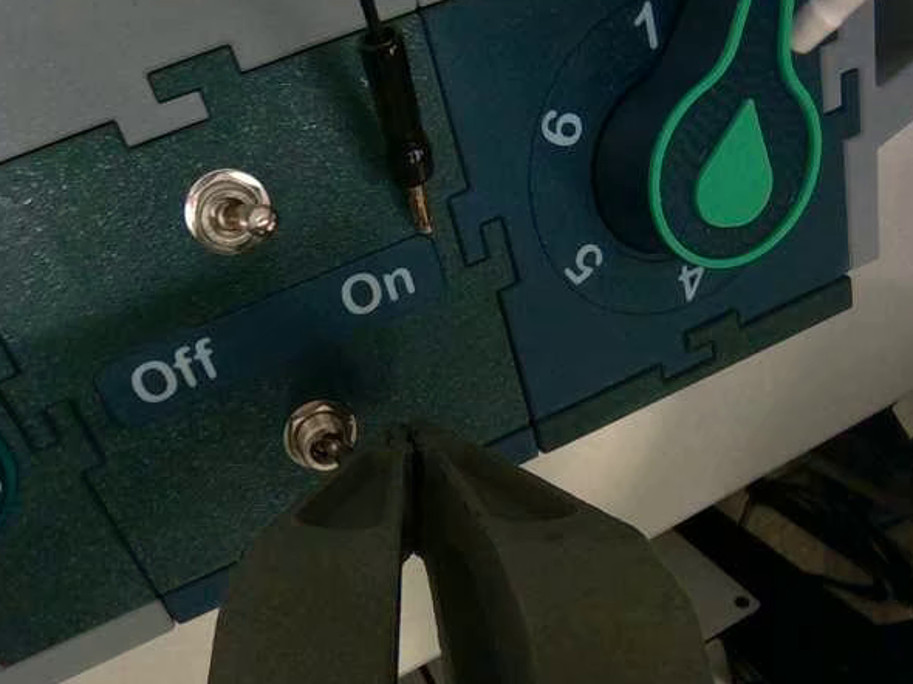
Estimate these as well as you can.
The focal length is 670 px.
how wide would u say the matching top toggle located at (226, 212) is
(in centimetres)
Looks like 1.7 cm.
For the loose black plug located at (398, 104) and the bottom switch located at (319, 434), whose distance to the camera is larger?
That would be the bottom switch.
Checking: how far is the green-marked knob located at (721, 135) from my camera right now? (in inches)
About 5.3 in.
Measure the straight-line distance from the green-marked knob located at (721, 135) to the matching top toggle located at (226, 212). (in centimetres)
It's about 10.1 cm.
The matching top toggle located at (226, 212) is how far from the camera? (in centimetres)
Estimated at 13.2 cm.
